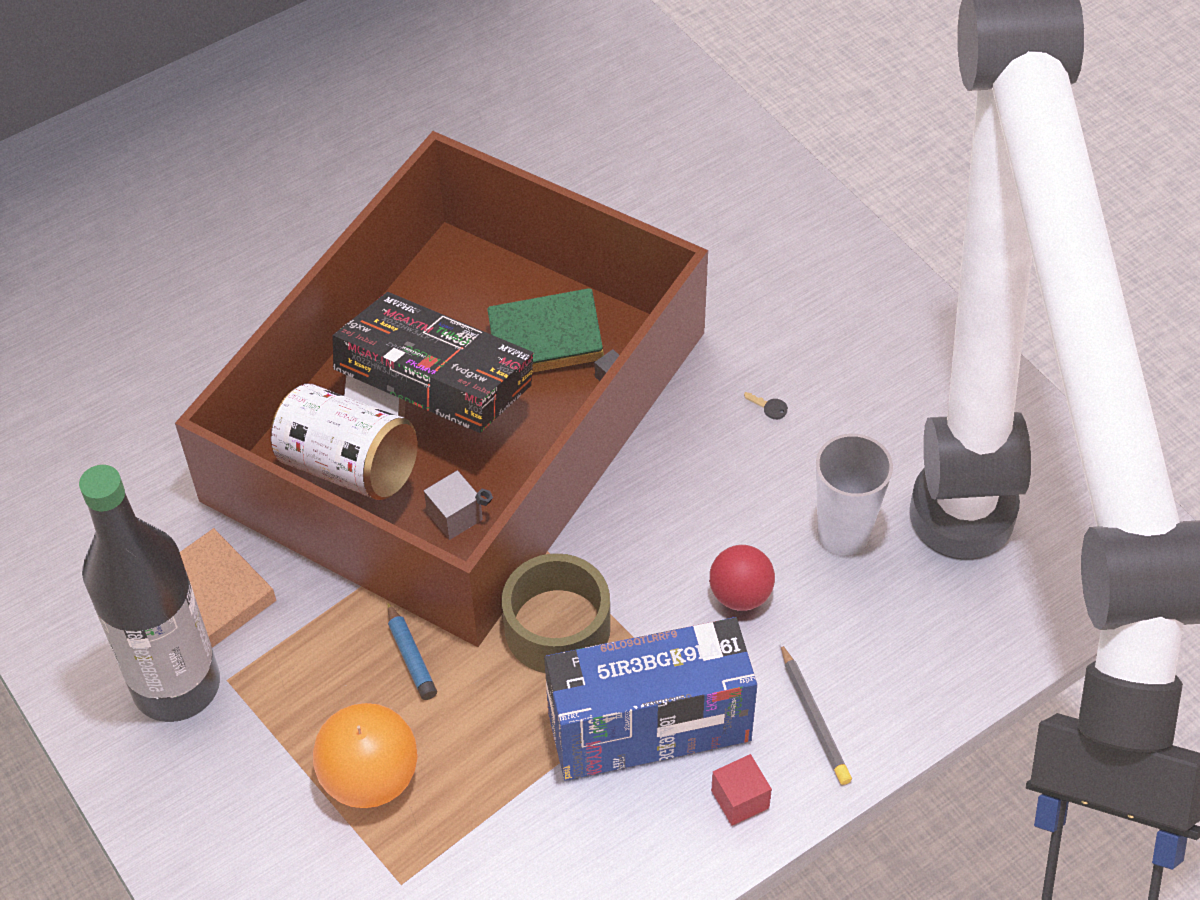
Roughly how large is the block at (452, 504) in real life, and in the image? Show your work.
Actual size ≈ 4.8 cm
Endpoints: (439, 482), (467, 528)
Size in the image = √((467 − 439)² + (528 − 482)²) = 54 px
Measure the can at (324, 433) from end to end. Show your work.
Actual size ≈ 12.7 cm
Endpoints: (275, 414), (412, 467)
Size in the image = √((412 − 275)² + (467 − 414)²) = 147 px
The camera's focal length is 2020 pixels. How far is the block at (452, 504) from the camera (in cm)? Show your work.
Distance from the camera = focal length × actual size / size in the image = 2020 × 4.8 / 54 = 179.6 cm
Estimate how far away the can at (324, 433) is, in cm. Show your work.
Distance from the camera = focal length × actual size / size in the image = 2020 × 12.7 / 147 = 174.5 cm
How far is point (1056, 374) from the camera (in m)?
2.833
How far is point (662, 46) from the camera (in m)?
2.160
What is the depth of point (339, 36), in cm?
217.5
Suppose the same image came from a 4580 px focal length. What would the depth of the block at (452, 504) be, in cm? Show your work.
Distance from the camera = focal length × actual size / size in the image = 4580 × 4.8 / 54 = 407.1 cm
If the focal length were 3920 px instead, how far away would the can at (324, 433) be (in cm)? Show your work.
Distance from the camera = focal length × actual size / size in the image = 3920 × 12.7 / 147 = 338.7 cm
